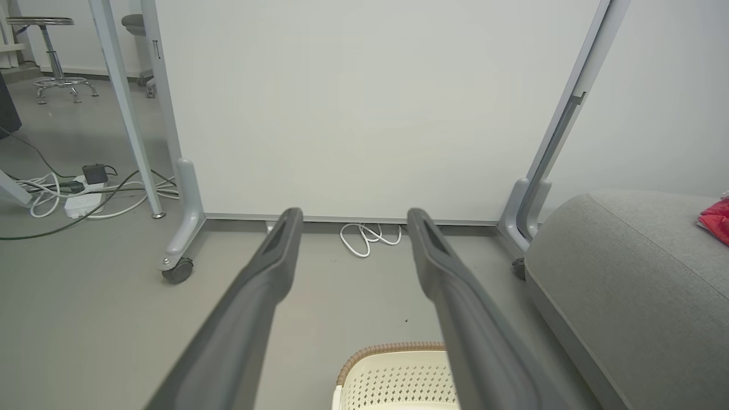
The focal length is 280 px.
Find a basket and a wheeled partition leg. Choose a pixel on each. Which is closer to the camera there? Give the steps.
Basket: pixel (396, 376), depth ≈ 44.6 cm
Wheeled partition leg: pixel (175, 265), depth ≈ 63.9 cm
Comparison: 44.6 < 63.9
Answer: basket
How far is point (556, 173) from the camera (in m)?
0.834
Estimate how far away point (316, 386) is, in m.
0.498
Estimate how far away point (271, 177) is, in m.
0.745
